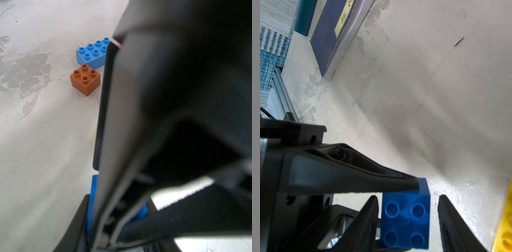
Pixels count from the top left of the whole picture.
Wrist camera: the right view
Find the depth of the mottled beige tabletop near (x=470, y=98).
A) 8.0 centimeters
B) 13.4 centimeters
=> B
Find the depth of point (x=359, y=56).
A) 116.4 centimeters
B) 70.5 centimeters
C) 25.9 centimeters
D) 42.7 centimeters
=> C
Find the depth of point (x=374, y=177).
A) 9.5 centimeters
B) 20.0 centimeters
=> A
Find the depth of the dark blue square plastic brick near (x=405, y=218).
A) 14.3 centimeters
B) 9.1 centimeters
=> B
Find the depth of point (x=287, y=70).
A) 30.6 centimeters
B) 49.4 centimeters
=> B
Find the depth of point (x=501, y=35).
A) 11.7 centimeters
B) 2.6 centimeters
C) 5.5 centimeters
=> A
